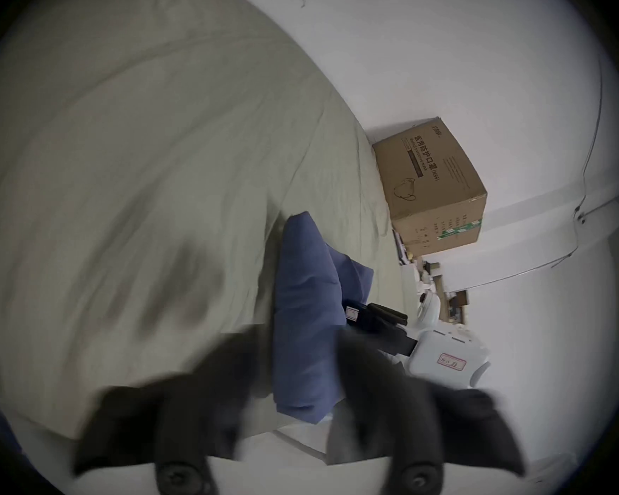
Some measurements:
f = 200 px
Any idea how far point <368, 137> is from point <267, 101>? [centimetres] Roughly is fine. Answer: 106
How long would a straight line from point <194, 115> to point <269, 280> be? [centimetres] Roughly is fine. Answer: 19
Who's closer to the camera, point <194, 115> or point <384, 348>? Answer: point <194, 115>
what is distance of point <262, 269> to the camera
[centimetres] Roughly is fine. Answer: 19
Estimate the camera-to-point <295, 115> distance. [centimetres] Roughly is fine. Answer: 33
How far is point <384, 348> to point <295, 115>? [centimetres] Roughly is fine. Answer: 41
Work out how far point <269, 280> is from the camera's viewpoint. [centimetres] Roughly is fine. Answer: 20
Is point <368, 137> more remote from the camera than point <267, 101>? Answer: Yes
